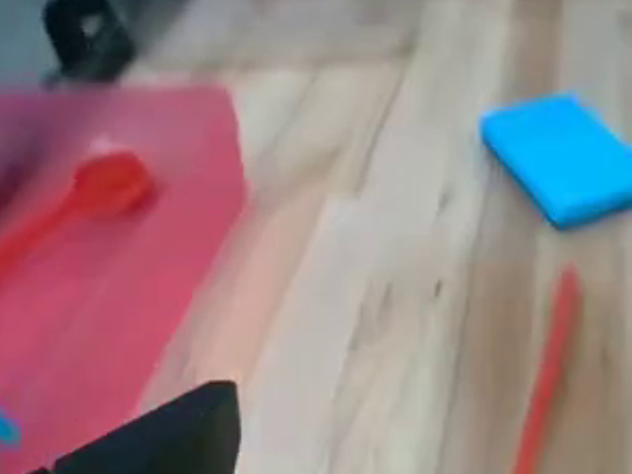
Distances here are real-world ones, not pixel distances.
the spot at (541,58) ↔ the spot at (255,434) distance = 35 centimetres
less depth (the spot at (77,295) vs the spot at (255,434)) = the spot at (255,434)
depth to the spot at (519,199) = 39 centimetres
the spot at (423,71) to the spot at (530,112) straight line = 12 centimetres
